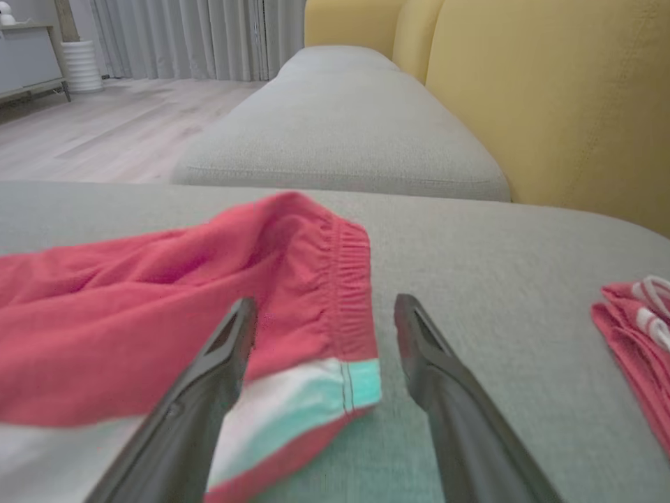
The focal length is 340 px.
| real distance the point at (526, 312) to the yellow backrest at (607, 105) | 37.5 cm |
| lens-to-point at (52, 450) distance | 10.7 cm |
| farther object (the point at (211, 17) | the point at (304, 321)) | the point at (211, 17) |
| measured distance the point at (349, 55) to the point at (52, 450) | 193.0 cm |
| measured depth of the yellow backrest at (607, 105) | 43.2 cm |
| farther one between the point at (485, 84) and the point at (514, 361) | the point at (485, 84) |
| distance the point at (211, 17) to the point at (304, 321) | 377.5 cm |
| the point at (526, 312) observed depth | 21.1 cm |
